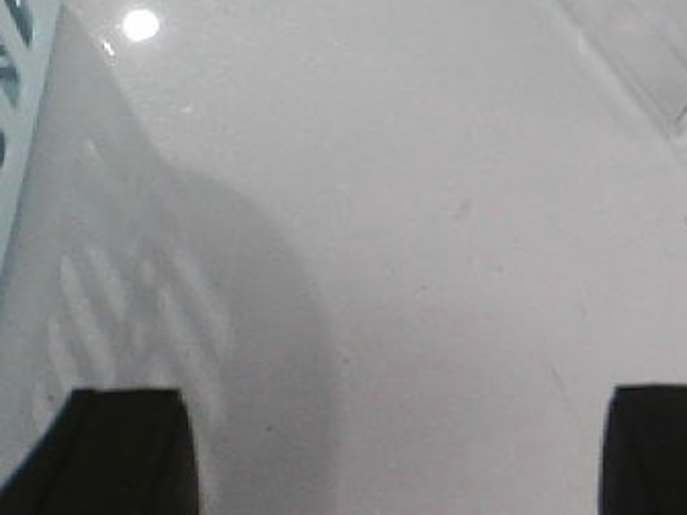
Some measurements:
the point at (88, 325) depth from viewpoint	30.1 centimeters
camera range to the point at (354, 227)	30.9 centimeters
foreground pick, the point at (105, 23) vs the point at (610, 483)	The point at (610, 483)
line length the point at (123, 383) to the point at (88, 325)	2.0 centimeters
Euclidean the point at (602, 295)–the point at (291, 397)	9.7 centimeters
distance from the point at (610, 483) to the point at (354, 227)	20.0 centimeters
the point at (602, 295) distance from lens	30.1 centimeters
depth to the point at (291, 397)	29.4 centimeters
